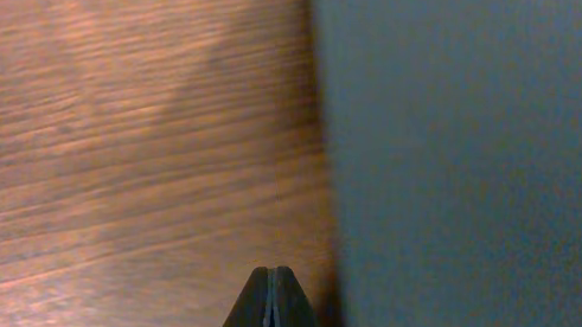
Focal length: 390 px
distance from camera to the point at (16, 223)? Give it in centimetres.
13.2 centimetres
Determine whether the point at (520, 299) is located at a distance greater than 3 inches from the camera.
yes
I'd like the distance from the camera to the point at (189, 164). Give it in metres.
0.144 metres
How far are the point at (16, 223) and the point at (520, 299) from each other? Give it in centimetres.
19.9 centimetres
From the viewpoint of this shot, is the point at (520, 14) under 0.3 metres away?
yes
